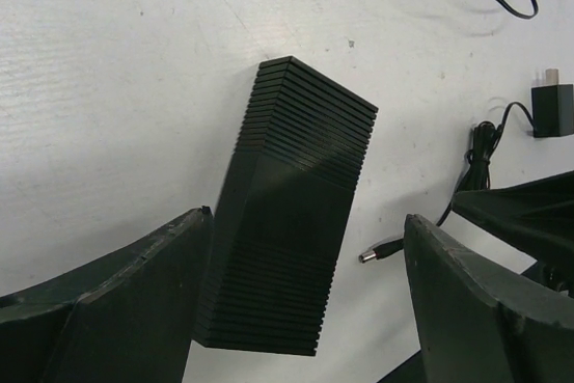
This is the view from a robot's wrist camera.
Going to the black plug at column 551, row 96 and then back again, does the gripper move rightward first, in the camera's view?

Yes

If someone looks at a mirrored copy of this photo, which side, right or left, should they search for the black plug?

Left

